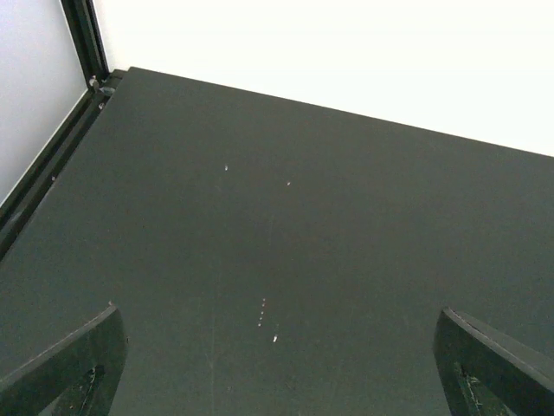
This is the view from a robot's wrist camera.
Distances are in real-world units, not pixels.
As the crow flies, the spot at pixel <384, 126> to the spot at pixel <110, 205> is 44.1 centimeters.
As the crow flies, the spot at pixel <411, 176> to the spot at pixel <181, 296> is 37.2 centimeters.
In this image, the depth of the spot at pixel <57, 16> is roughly 44.5 centimeters.
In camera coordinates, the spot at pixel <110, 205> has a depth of 39.2 centimeters.
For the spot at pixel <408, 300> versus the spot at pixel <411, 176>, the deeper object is the spot at pixel <411, 176>.
